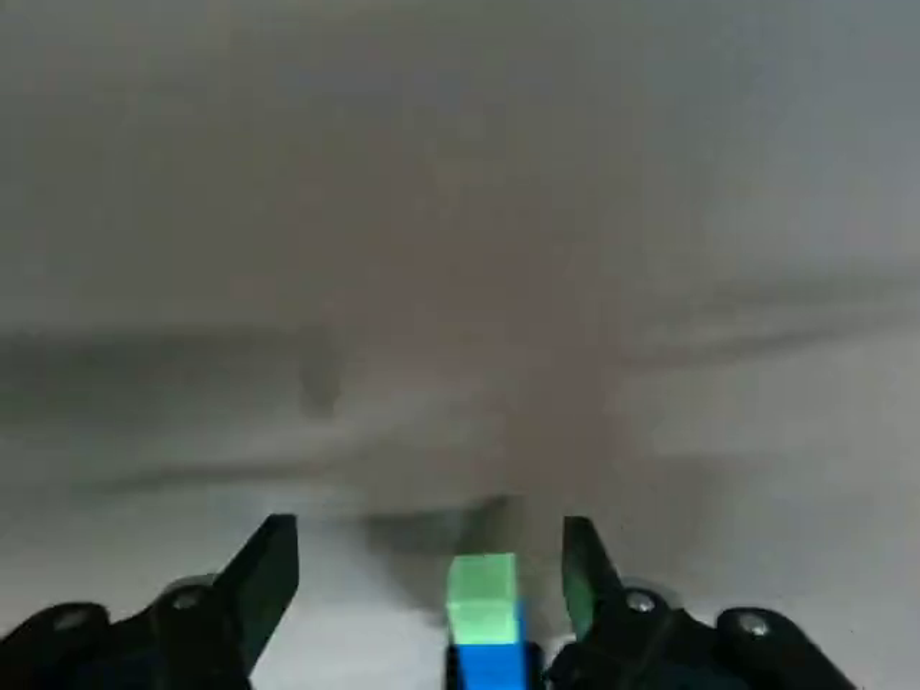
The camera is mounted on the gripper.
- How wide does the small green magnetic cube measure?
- 19 millimeters.
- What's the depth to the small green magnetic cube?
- 159 millimeters.
